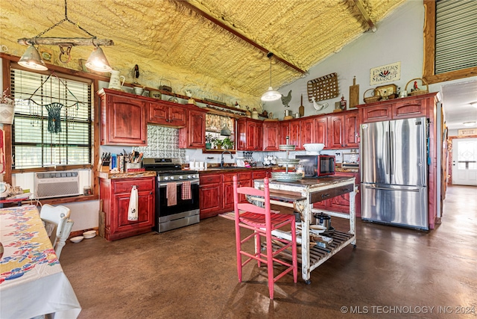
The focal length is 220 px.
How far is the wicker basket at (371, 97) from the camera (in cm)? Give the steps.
Opposite edges: (363, 96), (381, 96)
Actual size: about 37.2 cm
Apparent size = 381 - 363 = 18 px
Distance = focal length * actual size / apparent size = 220 * 37.2 / 18 = 454.7 cm
